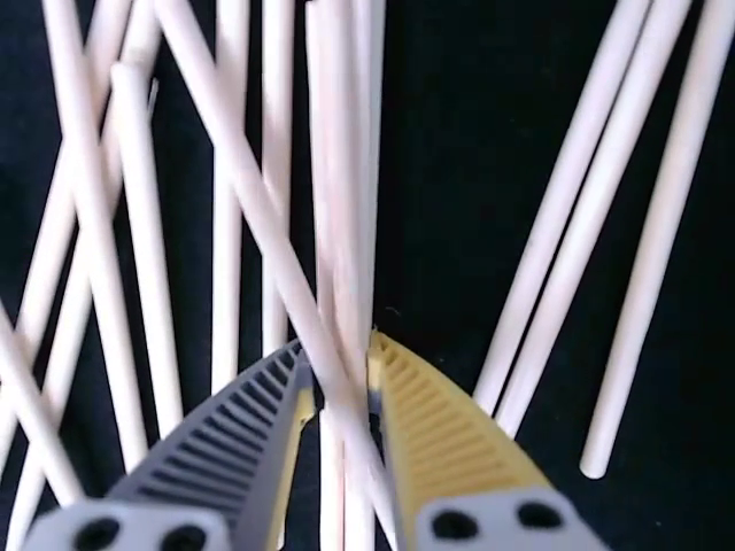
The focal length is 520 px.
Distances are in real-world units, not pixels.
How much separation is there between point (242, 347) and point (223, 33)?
6.6cm

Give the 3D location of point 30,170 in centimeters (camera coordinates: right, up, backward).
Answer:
(-6.6, 2.0, -10.6)

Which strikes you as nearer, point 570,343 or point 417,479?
point 417,479

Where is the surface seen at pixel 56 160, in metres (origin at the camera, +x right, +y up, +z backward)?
(-0.060, 0.022, -0.105)

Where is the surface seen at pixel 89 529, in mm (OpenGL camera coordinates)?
(-35, -35, -70)

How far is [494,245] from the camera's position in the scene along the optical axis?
10.5 cm

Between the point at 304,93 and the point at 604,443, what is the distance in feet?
0.33

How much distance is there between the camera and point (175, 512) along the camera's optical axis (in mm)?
72

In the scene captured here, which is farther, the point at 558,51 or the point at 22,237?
the point at 22,237

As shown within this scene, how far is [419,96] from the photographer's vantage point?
95mm

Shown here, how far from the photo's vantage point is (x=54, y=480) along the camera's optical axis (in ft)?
0.43

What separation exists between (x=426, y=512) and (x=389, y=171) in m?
0.06

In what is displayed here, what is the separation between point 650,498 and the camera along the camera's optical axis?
0.13 m

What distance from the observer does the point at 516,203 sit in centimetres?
10.2

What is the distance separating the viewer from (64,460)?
0.13 m

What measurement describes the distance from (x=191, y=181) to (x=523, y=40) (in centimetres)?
6.7

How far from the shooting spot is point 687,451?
0.393 ft

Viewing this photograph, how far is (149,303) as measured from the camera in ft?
0.37

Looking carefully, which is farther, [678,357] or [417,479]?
[678,357]

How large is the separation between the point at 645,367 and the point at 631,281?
0.02 meters
